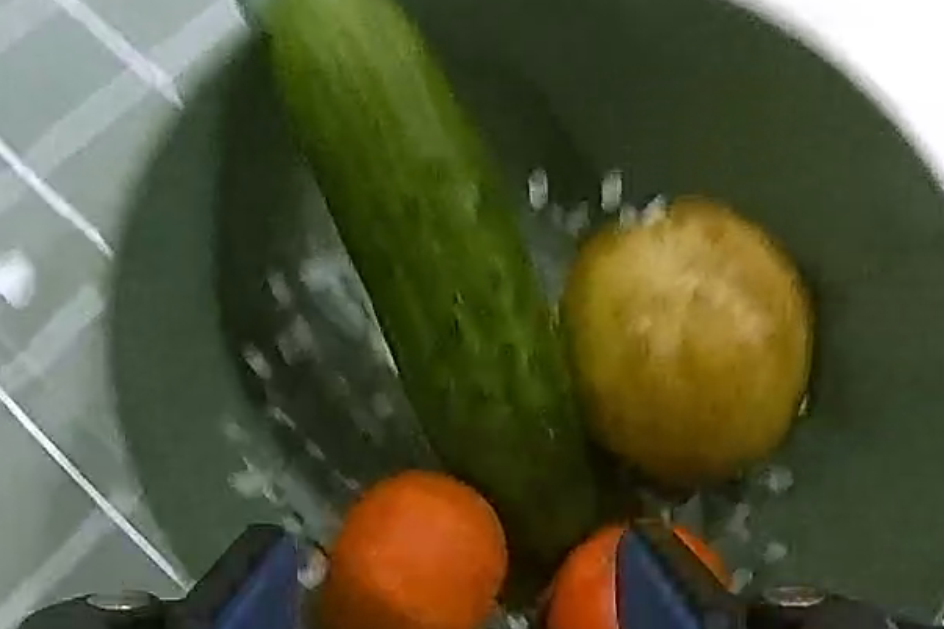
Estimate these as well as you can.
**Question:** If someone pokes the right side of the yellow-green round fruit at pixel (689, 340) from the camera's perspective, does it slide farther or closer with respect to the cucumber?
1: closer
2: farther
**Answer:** 1: closer

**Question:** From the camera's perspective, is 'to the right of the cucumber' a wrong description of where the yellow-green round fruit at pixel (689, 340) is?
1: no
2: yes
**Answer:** 1: no

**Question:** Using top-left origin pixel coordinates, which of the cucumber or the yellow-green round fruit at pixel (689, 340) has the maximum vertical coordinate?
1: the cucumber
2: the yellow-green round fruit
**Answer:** 2: the yellow-green round fruit

